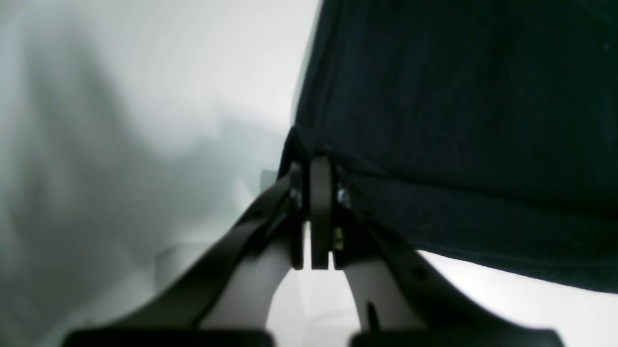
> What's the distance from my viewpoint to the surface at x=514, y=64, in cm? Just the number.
16.2
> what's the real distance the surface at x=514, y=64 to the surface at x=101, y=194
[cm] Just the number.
28.6
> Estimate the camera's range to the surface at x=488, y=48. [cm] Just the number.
16.3
